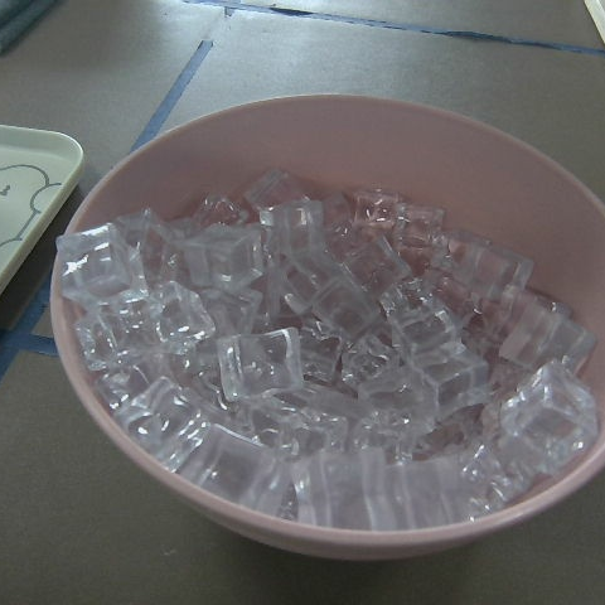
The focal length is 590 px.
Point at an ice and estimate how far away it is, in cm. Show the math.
Position in the image: (259, 364)
Edges: (221, 369), (301, 357)
Span in pixels = √((301 - 221)² + (369 - 357)²) = 81 px
Actual span ≈ 3.0 cm
Distance = focal length × actual span / span in pixels = 590 × 3.0 / 81 = 21.9 cm
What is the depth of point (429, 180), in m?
0.277
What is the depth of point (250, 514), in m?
0.143
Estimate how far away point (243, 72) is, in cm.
46.4
